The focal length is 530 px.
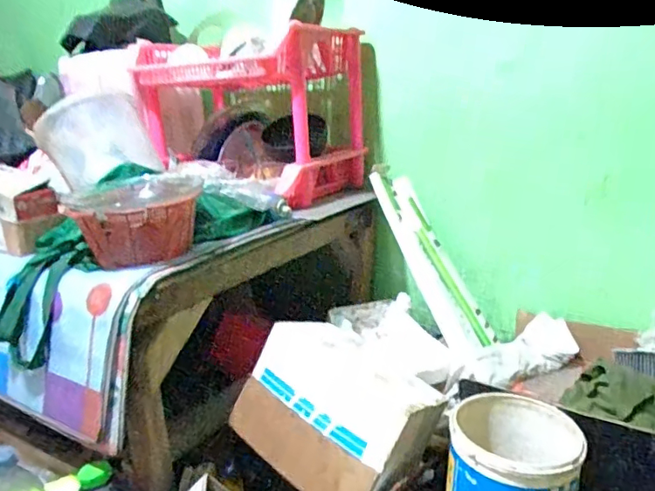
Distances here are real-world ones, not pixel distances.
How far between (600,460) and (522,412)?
4.97 inches

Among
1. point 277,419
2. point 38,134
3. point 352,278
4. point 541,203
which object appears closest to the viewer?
point 277,419

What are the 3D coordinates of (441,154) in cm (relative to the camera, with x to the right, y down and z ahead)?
(25.3, -20.3, 117.7)

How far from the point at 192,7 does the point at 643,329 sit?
1704mm

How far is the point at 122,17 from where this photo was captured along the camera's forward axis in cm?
121.9

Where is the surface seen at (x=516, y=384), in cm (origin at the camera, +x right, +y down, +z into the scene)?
(35.9, 26.5, 100.7)

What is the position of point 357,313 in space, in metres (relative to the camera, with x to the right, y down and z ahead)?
(0.068, 0.153, 1.194)

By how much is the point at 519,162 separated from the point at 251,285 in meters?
0.61

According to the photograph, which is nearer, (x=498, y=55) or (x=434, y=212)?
(x=498, y=55)

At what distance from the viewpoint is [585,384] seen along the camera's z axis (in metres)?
0.88

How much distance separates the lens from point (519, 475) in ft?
2.24

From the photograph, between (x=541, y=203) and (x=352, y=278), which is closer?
(x=541, y=203)

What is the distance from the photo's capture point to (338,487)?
0.77 metres

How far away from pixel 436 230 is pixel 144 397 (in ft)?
2.40

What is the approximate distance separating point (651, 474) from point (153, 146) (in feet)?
3.58

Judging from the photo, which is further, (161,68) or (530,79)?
(161,68)

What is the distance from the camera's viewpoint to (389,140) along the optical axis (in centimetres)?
122.9

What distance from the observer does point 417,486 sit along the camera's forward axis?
0.90 m

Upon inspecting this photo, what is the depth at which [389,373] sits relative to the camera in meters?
0.88

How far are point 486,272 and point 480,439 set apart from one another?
466 millimetres

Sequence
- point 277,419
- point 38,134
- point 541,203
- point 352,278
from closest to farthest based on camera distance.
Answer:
1. point 277,419
2. point 38,134
3. point 541,203
4. point 352,278

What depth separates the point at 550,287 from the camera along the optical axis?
1.13m

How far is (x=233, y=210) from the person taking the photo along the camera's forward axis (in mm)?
929
